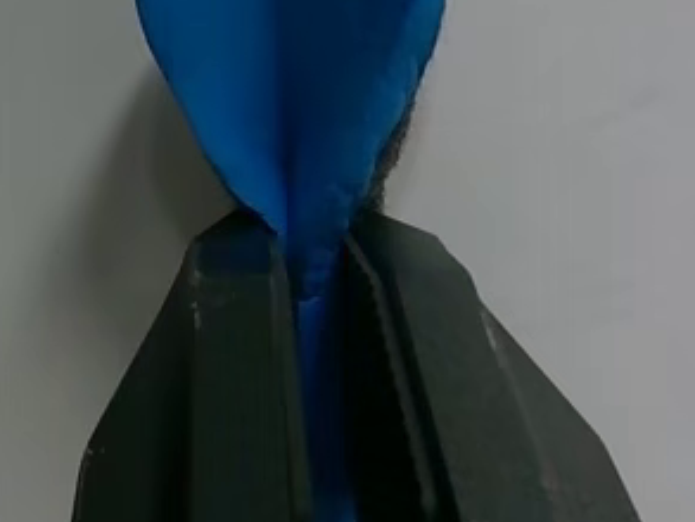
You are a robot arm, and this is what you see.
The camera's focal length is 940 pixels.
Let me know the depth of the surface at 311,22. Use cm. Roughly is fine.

10 cm

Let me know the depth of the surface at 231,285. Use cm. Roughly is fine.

8 cm

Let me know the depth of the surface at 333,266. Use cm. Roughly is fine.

9 cm

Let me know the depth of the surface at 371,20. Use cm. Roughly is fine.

9 cm

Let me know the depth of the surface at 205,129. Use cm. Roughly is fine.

10 cm

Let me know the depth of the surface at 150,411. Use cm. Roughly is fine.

7 cm

